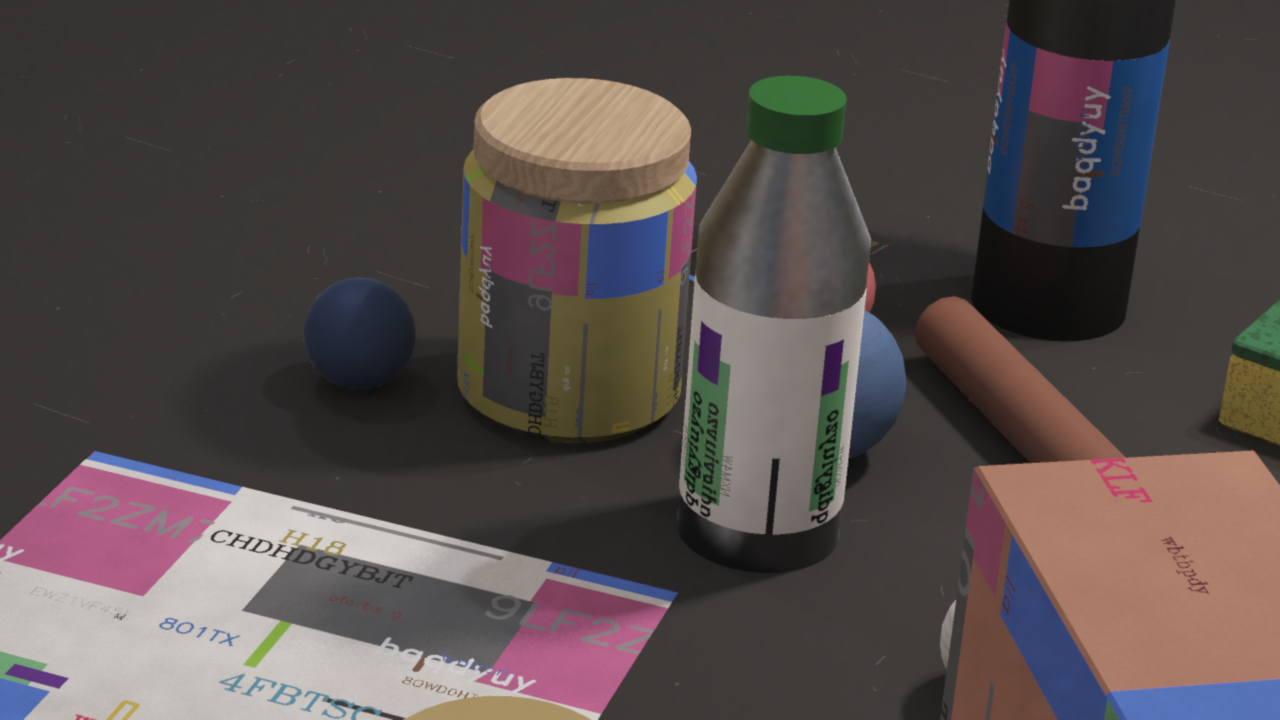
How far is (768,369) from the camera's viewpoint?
0.897m

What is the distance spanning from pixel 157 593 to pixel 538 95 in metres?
0.221

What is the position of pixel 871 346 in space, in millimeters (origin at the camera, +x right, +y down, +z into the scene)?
(78, -5, 969)

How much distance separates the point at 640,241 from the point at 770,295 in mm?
88

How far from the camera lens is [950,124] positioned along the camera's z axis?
4.130 feet

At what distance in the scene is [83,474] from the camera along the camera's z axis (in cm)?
96.2

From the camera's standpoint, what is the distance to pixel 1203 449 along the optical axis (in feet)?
3.350

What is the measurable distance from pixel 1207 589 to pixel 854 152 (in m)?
0.689

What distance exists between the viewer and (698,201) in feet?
3.857

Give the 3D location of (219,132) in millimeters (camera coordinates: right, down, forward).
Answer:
(-177, -96, 1207)

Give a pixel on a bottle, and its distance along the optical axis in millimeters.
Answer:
(775, 340), 892 millimeters

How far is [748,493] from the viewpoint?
36.21 inches

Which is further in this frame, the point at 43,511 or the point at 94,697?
the point at 43,511

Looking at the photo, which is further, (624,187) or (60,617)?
(624,187)

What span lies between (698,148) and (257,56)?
20.9 centimetres

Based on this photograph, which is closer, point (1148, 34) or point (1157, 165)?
point (1148, 34)

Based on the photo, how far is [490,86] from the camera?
126.6cm

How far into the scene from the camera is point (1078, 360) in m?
1.074
